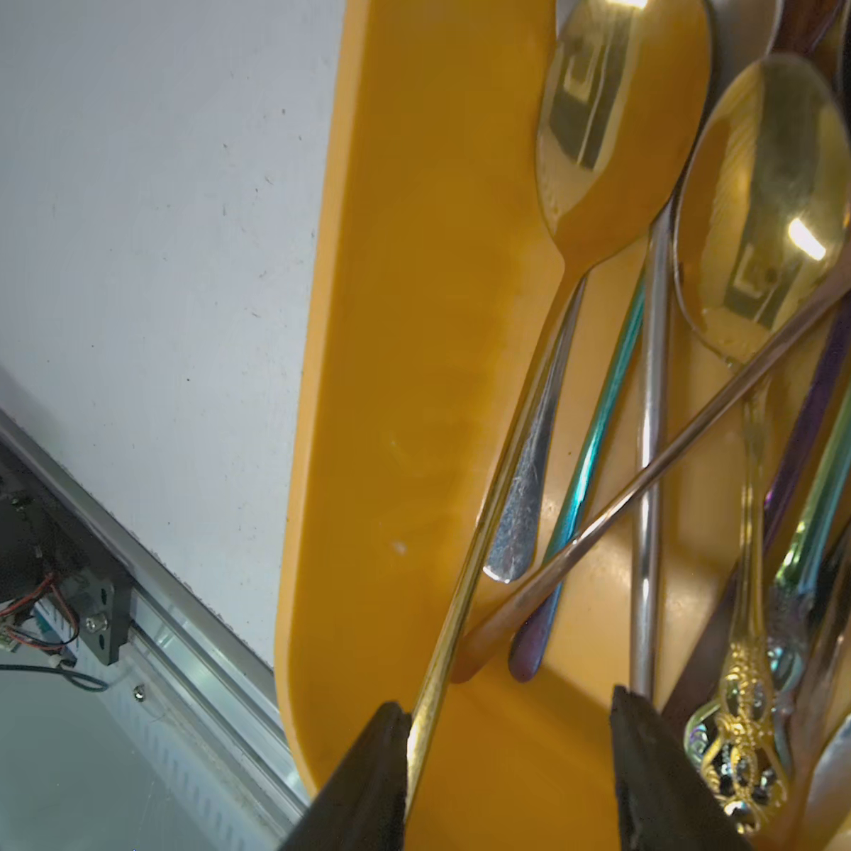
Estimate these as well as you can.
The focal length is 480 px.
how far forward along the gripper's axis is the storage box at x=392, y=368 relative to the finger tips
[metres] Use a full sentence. Projected onto the approach axis, the distance from the fingertips to the storage box at x=392, y=368 comes to 0.054 m.
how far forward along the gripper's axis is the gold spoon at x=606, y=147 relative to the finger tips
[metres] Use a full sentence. Projected onto the approach axis, the distance from the fingertips to the gold spoon at x=606, y=147 comes to 0.058 m.
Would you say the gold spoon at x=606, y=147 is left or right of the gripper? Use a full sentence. With the gripper as reference, the gold spoon at x=606, y=147 sits to the right.
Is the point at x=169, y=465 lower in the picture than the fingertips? No.
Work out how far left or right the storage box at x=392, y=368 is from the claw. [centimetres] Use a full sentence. With respect to the gripper tips, the lateral displacement of the storage box at x=392, y=368 is 2.4 cm to the left.
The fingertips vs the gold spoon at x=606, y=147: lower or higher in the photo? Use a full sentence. In the photo, the fingertips appear lower than the gold spoon at x=606, y=147.
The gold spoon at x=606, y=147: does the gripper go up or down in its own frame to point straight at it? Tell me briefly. It's up.
